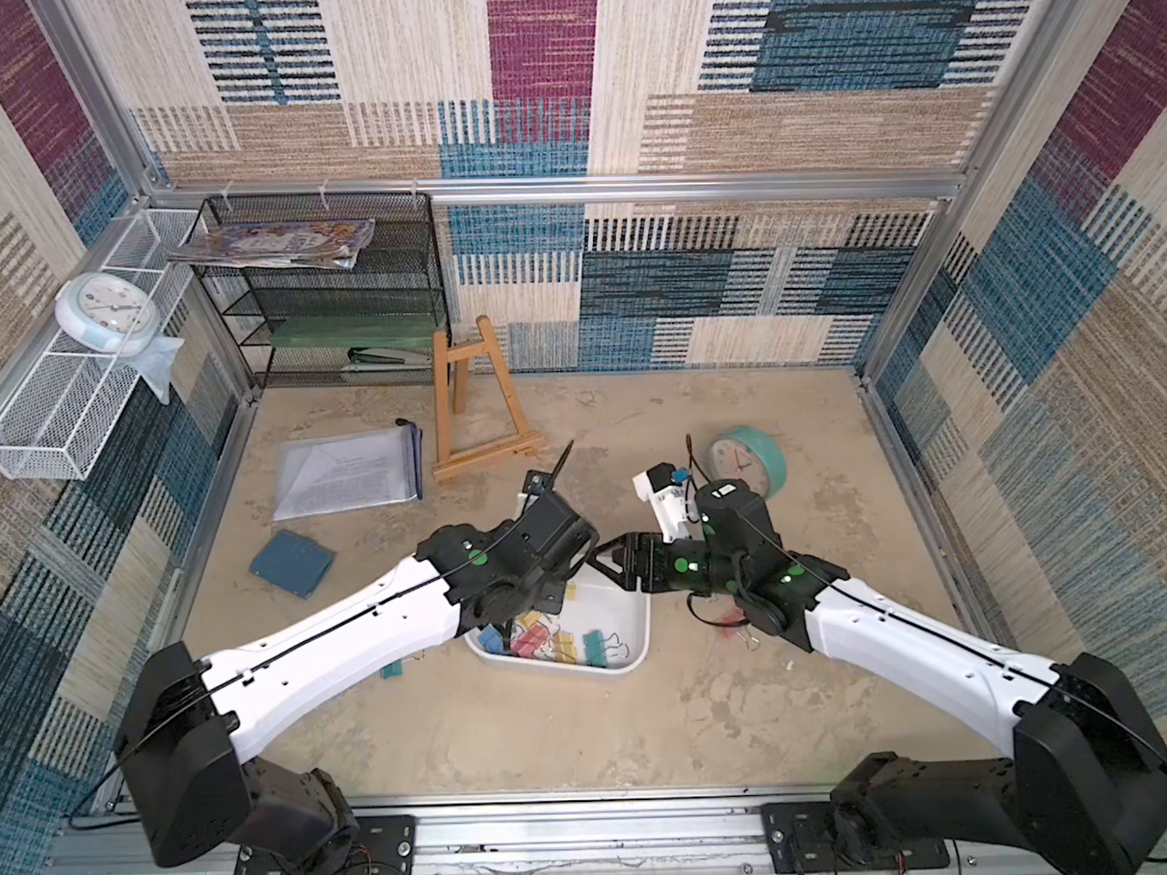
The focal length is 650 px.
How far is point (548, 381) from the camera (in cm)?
122.5
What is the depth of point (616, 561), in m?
0.828
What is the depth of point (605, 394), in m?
1.203
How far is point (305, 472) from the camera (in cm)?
109.1
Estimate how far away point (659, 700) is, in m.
0.858
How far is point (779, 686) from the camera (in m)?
0.867
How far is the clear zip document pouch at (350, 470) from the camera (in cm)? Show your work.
Physical size ≈ 24.3 cm
Opposite edges: (278, 481), (422, 458)
Apparent size = sqrt((422 - 278)^2 + (481 - 458)^2) = 146 px
Distance from the camera = focal length * physical size / apparent size = 650 * 24.3 / 146 = 108.2 cm
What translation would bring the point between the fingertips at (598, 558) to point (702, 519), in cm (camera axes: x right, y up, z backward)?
9.1, 6.7, 14.8
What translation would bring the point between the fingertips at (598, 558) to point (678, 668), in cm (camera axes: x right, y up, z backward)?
11.5, -16.2, -6.9
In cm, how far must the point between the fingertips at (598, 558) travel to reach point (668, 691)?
21.7
